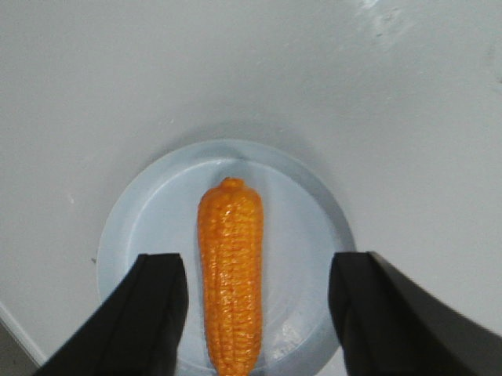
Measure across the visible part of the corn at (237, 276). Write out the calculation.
Actual span ≈ 3.7 cm
Edge pixels: (203, 276), (260, 276)
Span in pixels = 260 - 203 = 57 px
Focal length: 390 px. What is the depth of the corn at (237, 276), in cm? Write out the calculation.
Distance = focal length · actual span / span in pixels = 390 · 3.7 / 57 = 25.3 cm
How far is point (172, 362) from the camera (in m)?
0.09
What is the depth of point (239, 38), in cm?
27.9
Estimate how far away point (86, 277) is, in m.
0.30
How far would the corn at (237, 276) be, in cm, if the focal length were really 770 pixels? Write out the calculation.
Distance = focal length · actual span / span in pixels = 770 · 3.7 / 57 = 50.0 cm
